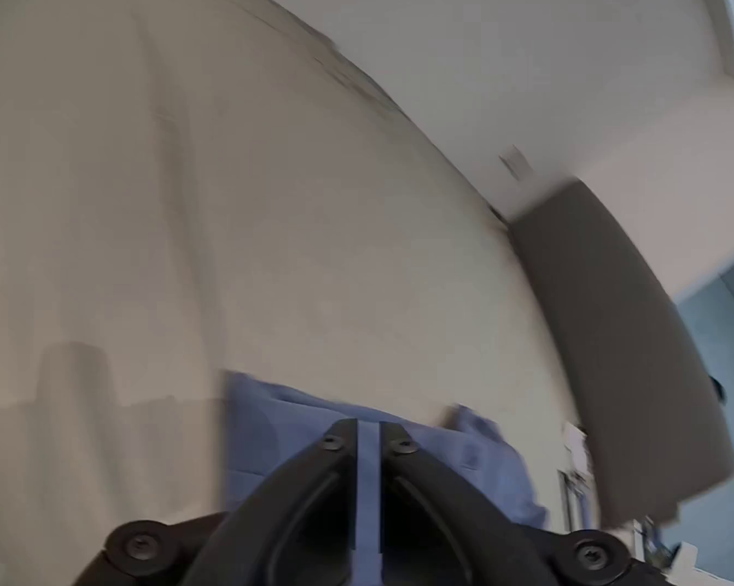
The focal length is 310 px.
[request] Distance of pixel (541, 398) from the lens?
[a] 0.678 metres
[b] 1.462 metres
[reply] [a]
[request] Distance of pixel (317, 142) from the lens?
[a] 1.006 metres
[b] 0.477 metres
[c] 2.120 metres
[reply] [b]
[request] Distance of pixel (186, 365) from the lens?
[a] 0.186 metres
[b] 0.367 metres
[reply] [a]
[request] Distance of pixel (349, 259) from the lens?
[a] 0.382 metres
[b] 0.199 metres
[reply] [a]
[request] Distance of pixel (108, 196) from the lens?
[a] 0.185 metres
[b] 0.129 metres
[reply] [a]
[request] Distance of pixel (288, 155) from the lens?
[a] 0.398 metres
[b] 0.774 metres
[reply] [a]
